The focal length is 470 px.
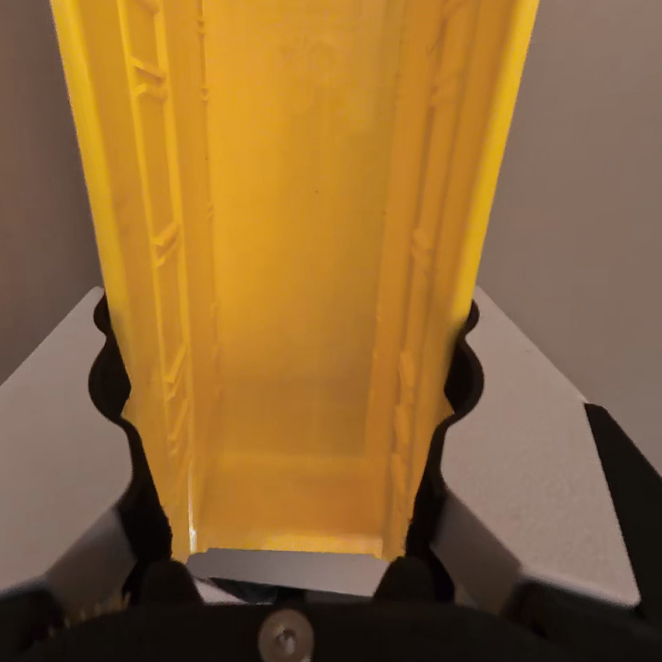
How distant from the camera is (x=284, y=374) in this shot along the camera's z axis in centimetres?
23.2

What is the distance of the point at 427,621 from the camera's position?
54 mm

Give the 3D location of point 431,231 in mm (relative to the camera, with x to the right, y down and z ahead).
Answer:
(28, -29, 136)

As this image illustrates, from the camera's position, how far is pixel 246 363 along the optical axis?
0.23 m

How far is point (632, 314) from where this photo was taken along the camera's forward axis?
0.24 meters

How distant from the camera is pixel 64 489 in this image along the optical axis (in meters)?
0.07

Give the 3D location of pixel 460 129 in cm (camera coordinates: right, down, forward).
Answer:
(3.1, -5.0, 11.7)

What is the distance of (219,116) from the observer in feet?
0.59

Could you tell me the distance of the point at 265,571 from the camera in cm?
35.7

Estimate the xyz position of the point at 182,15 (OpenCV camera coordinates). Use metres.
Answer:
(-0.049, -0.103, 0.145)

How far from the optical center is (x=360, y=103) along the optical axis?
0.18m

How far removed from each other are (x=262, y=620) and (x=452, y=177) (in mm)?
105

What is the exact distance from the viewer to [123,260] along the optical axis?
0.11m
